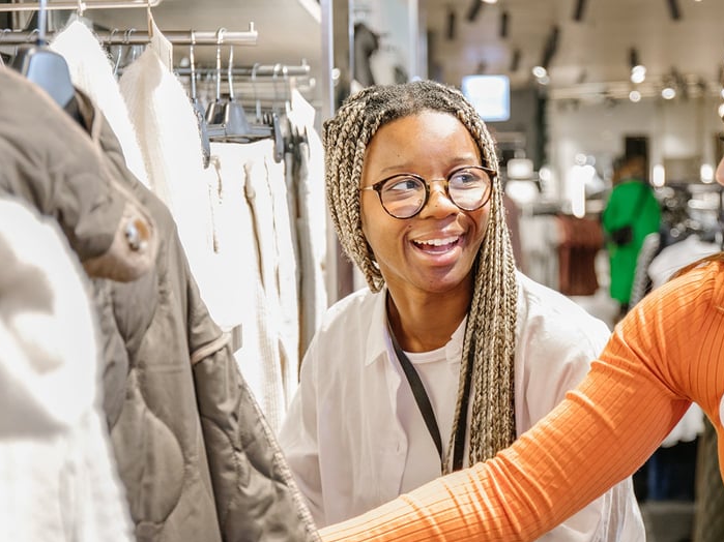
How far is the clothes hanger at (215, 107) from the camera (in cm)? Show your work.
Edge pixels: (224, 30), (213, 124)
Real size ≈ 19.2 cm
Apparent size = √((224 - 213)² + (124 - 30)²) = 95 px
Focal length ≈ 1130 px
Distance = focal length × real size / apparent size = 1130 × 19.2 / 95 = 228.4 cm
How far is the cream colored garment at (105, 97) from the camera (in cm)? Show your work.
Edge pixels: (53, 35), (150, 185)
Real size ≈ 24.7 cm
Apparent size = √((150 - 53)² + (185 - 35)²) = 179 px
Distance = focal length × real size / apparent size = 1130 × 24.7 / 179 = 155.9 cm
